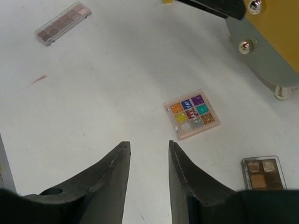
Sideways move to line up with the multicoloured palette at column 191, row 114, please. Answer in a sentence. The lateral offset of the multicoloured palette at column 191, row 114 from the gripper fingertips is 59 millimeters to the right.
After going 300 millimeters forward, am I still short of the multicoloured palette at column 191, row 114? no
